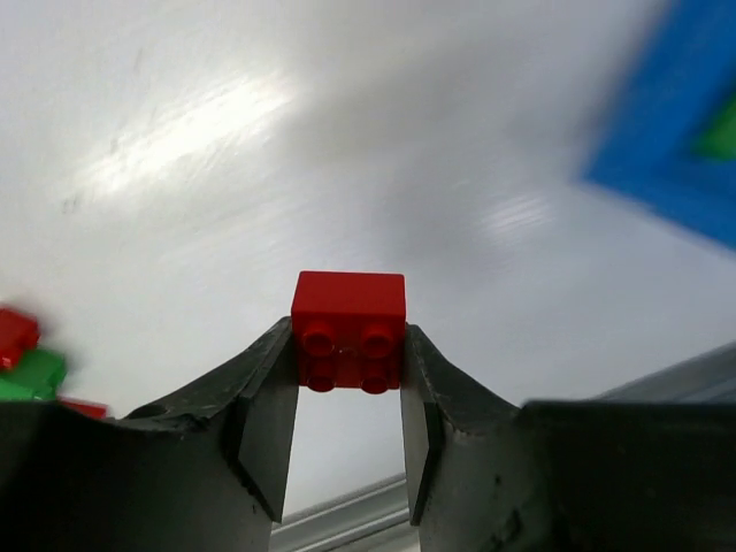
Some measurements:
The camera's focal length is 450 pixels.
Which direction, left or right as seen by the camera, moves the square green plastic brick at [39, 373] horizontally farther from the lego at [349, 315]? Left
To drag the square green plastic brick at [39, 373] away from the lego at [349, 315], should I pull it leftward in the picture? Yes
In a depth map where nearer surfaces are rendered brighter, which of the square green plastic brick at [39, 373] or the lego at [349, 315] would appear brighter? The lego
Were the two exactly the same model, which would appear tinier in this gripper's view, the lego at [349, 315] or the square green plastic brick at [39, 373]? The square green plastic brick
